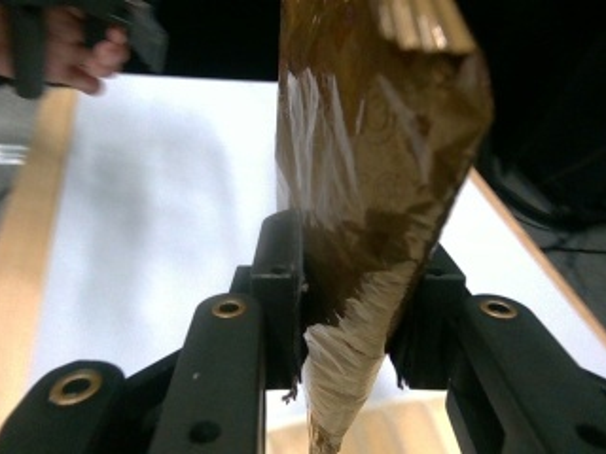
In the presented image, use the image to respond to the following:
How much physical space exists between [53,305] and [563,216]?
5.687ft

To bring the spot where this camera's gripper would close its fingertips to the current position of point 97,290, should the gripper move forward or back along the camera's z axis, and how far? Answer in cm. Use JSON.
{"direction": "forward", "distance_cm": 22.9}

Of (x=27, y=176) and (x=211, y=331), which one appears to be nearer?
(x=211, y=331)

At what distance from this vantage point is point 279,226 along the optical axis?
0.314 feet

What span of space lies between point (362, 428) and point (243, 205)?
25.5 cm

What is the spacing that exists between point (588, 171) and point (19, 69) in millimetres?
1591

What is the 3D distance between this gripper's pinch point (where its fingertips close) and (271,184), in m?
0.372

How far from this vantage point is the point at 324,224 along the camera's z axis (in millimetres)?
71

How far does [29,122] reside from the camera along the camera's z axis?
4.739ft

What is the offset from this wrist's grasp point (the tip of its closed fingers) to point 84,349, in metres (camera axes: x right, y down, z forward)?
(-0.171, 0.085, 0.193)

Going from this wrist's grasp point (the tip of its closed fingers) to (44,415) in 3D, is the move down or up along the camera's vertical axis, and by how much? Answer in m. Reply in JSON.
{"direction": "down", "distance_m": 0.018}

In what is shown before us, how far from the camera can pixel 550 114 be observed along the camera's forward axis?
1.240 m

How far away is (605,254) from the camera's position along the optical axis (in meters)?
1.545

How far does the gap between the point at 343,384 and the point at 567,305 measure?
43.4 centimetres

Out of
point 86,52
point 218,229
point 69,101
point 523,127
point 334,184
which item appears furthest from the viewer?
point 523,127

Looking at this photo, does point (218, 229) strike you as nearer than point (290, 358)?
No

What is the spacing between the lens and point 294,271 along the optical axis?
2.99 inches

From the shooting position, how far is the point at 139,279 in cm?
35.7

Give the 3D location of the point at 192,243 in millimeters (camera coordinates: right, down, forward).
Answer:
(-107, 15, 396)

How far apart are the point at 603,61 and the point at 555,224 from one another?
2.211 feet

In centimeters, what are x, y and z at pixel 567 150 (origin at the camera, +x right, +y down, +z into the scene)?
(85.3, -24.8, 132.9)

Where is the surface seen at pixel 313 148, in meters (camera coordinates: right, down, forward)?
(0.002, -0.014, 0.071)

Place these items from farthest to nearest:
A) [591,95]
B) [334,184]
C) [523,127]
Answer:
[523,127]
[591,95]
[334,184]

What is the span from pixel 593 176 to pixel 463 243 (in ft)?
4.063

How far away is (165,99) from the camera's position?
0.563 m

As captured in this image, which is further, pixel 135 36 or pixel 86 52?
pixel 86 52

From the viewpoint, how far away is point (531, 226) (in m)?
1.591
